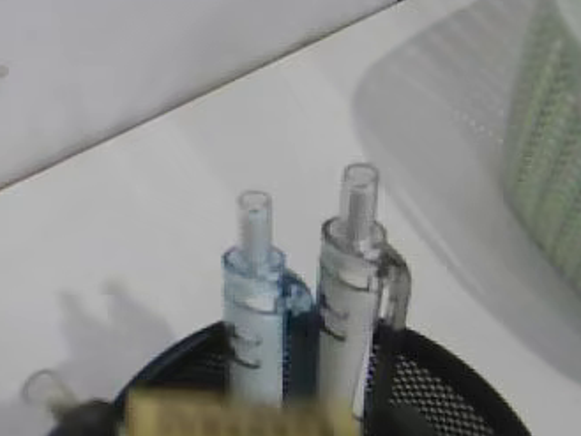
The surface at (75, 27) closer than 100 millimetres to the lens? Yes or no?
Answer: no
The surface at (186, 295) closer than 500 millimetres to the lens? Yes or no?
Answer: yes
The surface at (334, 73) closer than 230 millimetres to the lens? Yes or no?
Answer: no
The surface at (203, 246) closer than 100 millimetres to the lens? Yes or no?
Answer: no
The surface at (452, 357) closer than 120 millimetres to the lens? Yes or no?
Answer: no
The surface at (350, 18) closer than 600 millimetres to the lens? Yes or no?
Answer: yes
